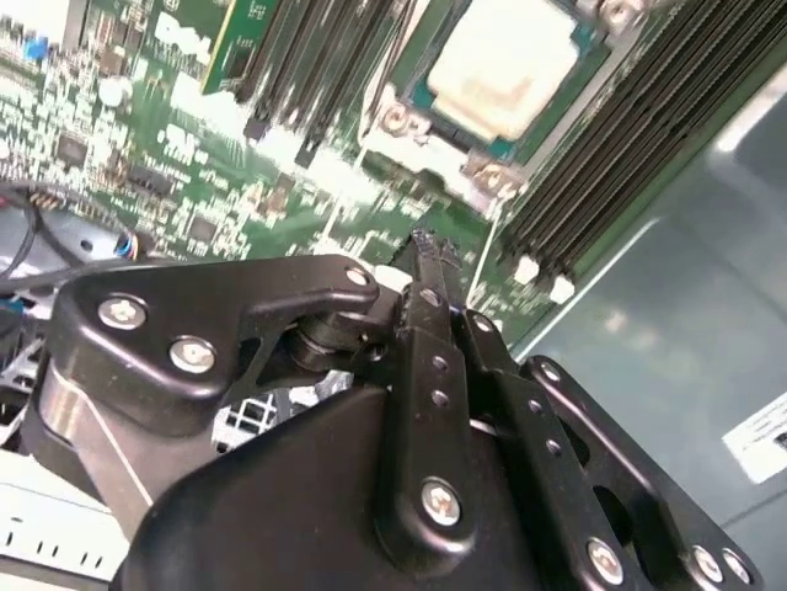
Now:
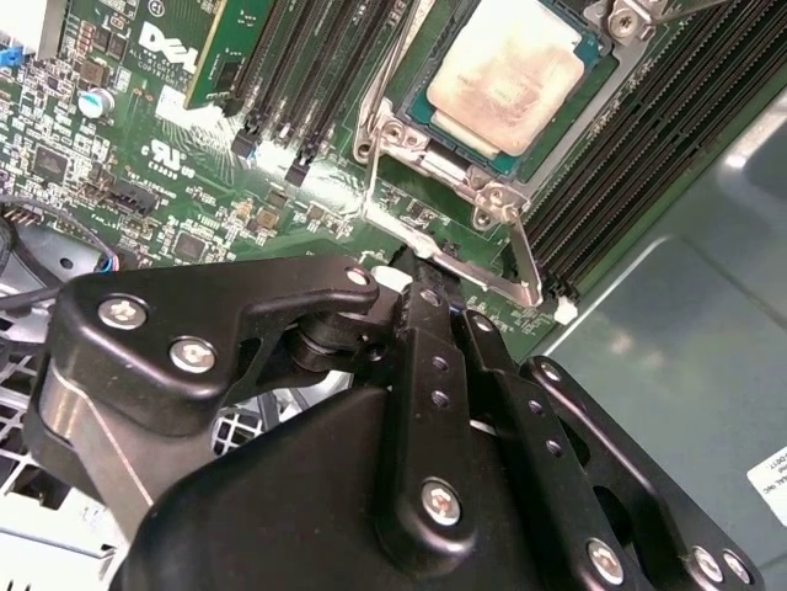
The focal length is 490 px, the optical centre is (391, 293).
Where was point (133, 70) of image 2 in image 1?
[149, 61]
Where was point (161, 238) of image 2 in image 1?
[176, 220]
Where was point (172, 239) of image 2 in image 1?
[187, 222]
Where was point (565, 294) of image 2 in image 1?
[561, 274]
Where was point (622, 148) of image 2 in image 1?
[616, 132]
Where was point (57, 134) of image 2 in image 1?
[78, 121]
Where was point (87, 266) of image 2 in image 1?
[107, 248]
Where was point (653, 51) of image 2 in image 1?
[645, 38]
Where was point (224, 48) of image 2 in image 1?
[237, 36]
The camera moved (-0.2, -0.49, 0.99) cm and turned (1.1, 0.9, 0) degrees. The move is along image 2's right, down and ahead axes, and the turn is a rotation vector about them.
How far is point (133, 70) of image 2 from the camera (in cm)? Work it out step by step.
In image 1: (149, 61)
Lens distortion: small
With the camera's turn undone = (149, 61) rotated by (-1.1, -0.9, 0) degrees = (142, 71)
Disparity in x = 142 - 133 = 9 px, too small to triangulate
Estimated depth ≈ 16.9 cm
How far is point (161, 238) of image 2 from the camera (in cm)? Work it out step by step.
In image 1: (176, 220)
Lens distortion: small
With the camera's turn undone = (176, 220) rotated by (-1.1, -0.9, 0) degrees = (167, 229)
Disparity in y = 229 - 238 = -9 px, too small to triangulate
Estimated depth ≈ 20.5 cm
